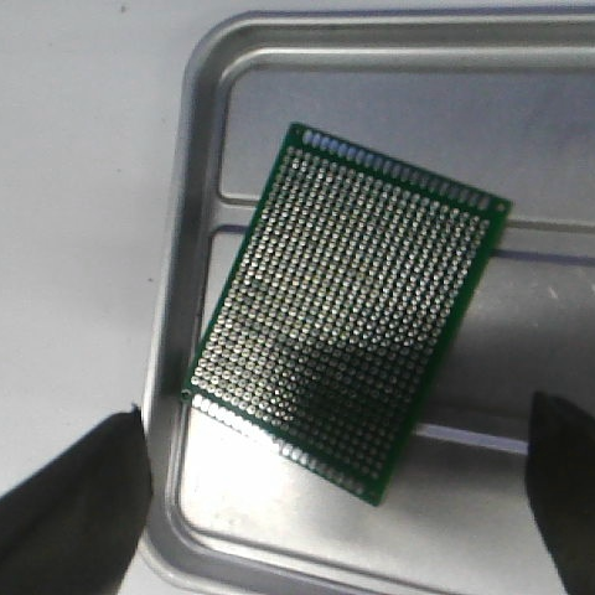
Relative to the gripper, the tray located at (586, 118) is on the right.
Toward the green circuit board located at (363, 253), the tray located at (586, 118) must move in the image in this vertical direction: down.
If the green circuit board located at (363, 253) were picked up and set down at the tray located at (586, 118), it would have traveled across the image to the right.
